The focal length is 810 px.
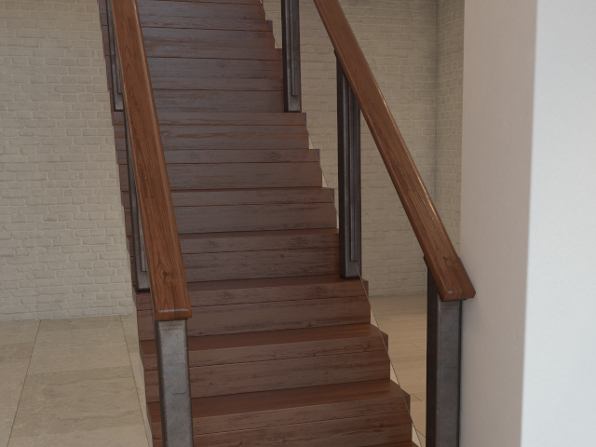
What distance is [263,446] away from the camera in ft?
9.75

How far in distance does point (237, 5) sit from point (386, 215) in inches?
103

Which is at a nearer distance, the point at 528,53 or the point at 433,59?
the point at 528,53

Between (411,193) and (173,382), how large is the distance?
1.06 m

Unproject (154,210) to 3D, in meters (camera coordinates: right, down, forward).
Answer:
(-0.45, -0.03, 2.62)

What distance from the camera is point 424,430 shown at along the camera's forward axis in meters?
2.85

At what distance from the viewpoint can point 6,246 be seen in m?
7.48

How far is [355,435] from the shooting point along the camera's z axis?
3.06 metres

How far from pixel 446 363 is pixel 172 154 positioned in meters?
1.95

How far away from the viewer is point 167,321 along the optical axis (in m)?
2.41

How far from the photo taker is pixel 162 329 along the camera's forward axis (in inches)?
94.6

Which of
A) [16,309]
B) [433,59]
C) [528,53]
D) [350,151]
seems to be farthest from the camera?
[433,59]

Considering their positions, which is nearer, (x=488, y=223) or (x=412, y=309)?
(x=488, y=223)

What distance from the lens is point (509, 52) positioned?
2322 millimetres

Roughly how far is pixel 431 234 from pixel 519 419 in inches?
28.2

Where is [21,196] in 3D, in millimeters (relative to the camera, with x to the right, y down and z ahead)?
(-2428, -211, 7484)

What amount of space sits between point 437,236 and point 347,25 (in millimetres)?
1345

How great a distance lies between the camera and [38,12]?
743 centimetres

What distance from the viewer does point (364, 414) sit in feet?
10.0

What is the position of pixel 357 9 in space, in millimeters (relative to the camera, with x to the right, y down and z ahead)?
(578, -2010, 8093)

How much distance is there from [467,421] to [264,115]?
7.45 ft

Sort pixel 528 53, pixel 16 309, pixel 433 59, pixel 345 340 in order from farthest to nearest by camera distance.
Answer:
1. pixel 433 59
2. pixel 16 309
3. pixel 345 340
4. pixel 528 53

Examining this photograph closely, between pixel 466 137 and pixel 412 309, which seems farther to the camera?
pixel 412 309
